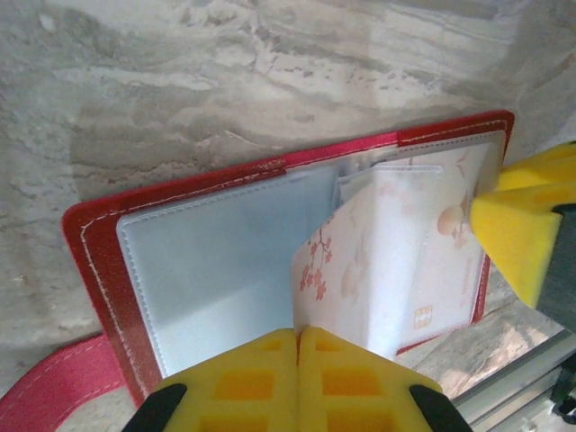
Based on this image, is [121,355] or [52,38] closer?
[52,38]

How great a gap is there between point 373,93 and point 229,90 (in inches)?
1.83

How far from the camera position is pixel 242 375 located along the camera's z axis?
2.77 inches

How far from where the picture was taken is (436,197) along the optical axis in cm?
13.6

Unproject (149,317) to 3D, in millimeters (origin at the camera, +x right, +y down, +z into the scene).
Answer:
(-43, 30, 106)

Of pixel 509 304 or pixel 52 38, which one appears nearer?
pixel 52 38

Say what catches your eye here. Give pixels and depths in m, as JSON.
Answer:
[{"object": "card holder", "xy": [90, 261], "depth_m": 0.090}]

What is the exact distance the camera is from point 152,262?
0.099 metres

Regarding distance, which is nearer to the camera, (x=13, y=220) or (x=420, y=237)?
(x=13, y=220)

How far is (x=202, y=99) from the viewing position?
0.089 meters

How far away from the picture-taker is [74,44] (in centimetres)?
7.3

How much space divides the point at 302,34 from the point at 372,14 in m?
0.023

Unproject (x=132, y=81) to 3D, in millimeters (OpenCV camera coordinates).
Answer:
(-37, -31, 80)

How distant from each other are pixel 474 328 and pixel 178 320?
171 millimetres

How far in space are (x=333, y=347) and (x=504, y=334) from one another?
200 mm

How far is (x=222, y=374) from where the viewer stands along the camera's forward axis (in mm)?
68

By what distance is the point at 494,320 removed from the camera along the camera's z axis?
0.211m

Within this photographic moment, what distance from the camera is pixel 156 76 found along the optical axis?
82 mm
